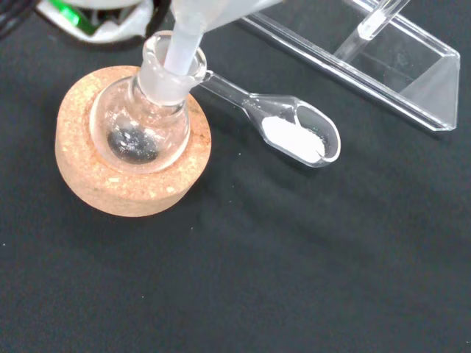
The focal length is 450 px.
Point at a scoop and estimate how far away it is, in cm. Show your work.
Pixel: (293, 126)
Edges: (261, 134), (282, 96)
Apparent size = √((282 − 261)² + (134 − 96)²) = 43 px
Actual size ≈ 2.8 cm
Distance = focal length × actual size / apparent size = 450 × 2.8 / 43 = 29.3 cm
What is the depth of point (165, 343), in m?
0.227
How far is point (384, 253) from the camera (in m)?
0.306
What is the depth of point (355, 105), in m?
0.351
